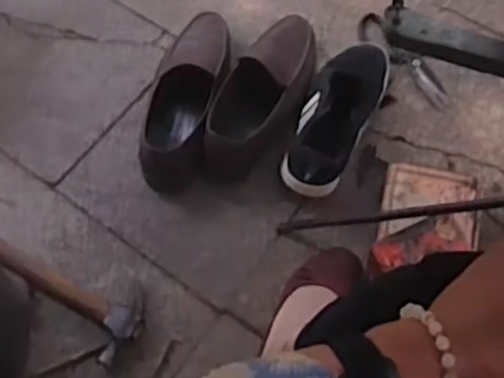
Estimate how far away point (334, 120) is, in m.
0.916
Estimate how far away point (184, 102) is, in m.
0.958
